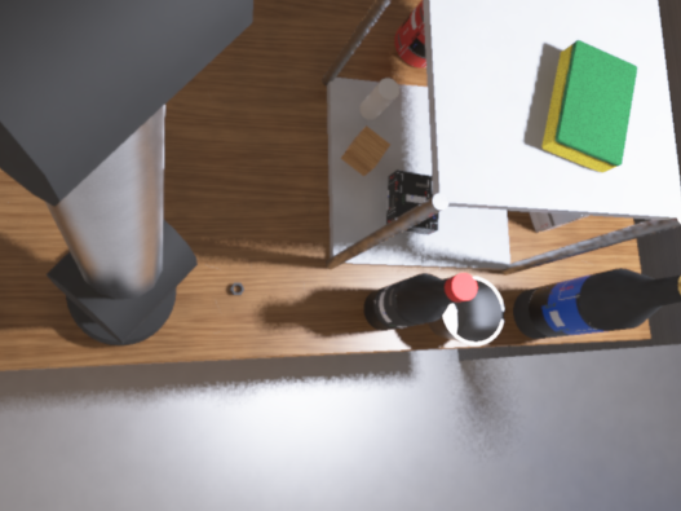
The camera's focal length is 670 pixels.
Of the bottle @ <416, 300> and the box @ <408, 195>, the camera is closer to the bottle.
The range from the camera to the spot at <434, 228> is 95.1 cm.
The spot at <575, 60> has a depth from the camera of 67.8 cm.
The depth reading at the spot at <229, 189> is 91.5 cm.
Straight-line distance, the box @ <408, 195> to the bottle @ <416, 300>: 20.1 cm.
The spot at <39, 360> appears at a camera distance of 79.7 cm.
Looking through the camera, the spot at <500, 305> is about 92.8 cm away.
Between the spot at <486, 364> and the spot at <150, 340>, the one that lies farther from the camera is the spot at <486, 364>.
